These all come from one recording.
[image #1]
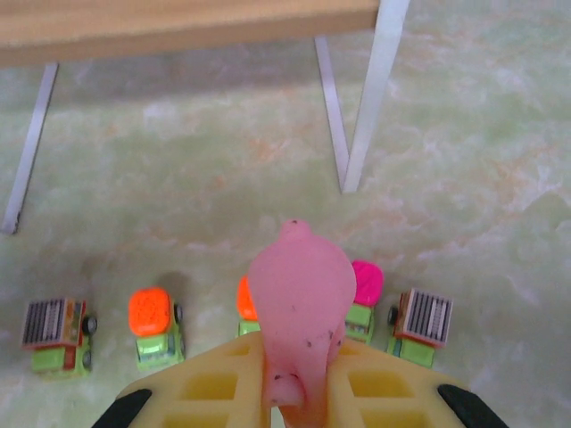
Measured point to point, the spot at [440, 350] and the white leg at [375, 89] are 17.7cm apart.
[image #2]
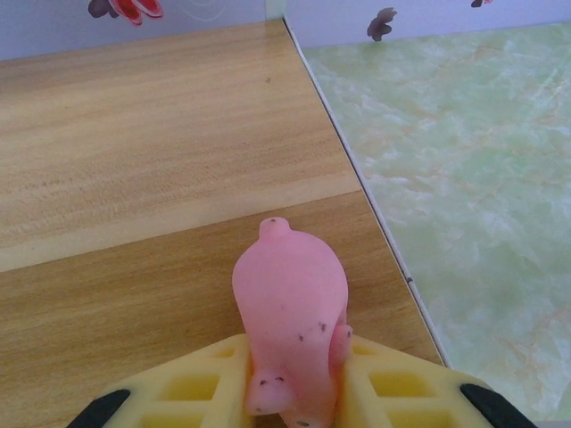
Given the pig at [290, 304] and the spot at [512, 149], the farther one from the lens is the spot at [512, 149].
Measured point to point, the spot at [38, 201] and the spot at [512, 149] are 40.1cm apart.
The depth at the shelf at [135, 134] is 14.5cm.
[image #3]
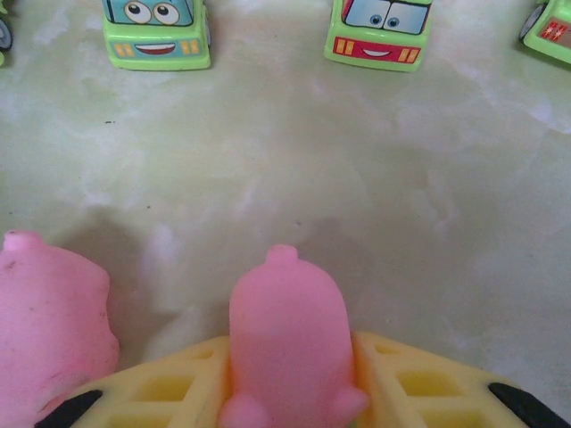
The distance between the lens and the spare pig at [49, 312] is 7.5cm.
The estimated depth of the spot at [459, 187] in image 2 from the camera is 33.1cm.
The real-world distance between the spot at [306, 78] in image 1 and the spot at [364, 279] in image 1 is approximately 21.5cm.
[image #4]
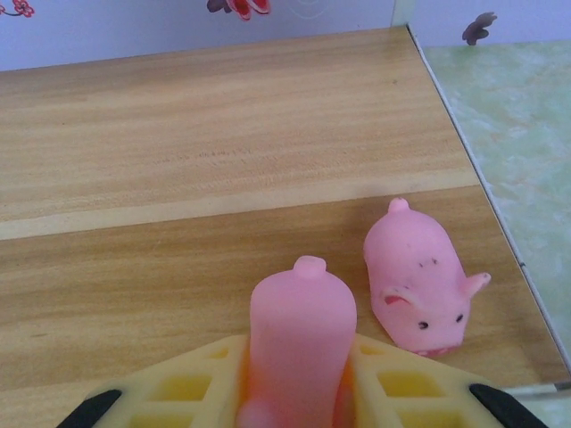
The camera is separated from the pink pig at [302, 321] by 7.3cm.
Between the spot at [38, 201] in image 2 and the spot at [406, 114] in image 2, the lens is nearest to the spot at [38, 201] in image 2.
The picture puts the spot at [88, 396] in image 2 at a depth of 9.5cm.
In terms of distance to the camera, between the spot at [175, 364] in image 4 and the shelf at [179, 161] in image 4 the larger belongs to the shelf at [179, 161] in image 4.
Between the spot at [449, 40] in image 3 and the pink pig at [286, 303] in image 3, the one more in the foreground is the pink pig at [286, 303] in image 3.
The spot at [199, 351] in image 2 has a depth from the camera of 7.8cm.
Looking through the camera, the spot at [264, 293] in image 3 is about 7.4cm away.
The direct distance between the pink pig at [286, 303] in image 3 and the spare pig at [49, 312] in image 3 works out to 5.2cm.
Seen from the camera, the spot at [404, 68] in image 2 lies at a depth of 41.8cm.
